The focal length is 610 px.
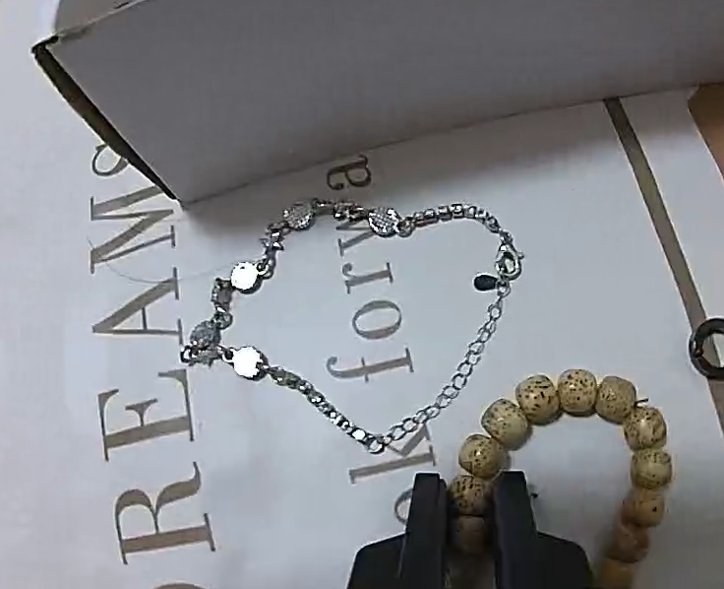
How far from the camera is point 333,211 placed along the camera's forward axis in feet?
0.499

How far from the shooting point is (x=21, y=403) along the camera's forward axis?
0.153 metres

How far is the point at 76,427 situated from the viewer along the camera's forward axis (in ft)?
0.483

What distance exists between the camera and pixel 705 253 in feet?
0.439

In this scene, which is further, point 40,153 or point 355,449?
point 40,153

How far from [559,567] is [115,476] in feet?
0.361

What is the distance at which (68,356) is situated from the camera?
0.154 m

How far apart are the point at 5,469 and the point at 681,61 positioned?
219mm

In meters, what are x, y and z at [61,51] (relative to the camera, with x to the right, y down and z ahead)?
(-0.059, -0.046, 0.099)

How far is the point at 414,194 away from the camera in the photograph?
0.152 meters

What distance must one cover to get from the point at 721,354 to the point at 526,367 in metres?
0.049

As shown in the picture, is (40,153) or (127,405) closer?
(127,405)

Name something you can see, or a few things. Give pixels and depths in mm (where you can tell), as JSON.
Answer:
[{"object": "wooden bead bracelet", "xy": [593, 440]}, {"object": "thin silver bracelet", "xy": [360, 313]}, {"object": "open white cardboard box", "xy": [449, 46], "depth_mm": 124}]

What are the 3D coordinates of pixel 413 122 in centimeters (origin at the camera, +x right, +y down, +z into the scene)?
(1.2, -4.4, 15.0)

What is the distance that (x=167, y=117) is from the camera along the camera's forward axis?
0.127 meters

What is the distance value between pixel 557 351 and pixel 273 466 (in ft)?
0.232

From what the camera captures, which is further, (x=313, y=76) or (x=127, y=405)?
(x=127, y=405)

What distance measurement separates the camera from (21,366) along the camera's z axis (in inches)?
6.15
